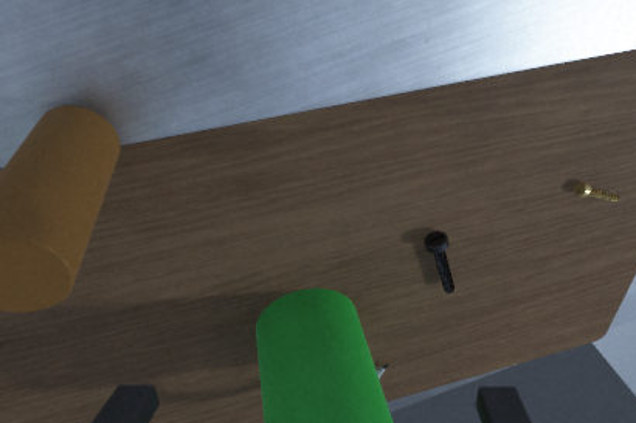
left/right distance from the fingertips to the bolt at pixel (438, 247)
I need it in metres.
Right: 0.059 metres
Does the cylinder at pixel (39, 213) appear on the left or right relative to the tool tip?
Left
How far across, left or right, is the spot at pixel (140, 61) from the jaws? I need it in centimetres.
Left: 7.9 centimetres
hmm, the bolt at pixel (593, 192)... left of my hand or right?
Right
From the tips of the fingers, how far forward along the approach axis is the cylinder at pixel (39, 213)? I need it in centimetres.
3.6 centimetres
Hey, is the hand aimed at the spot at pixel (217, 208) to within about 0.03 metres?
No
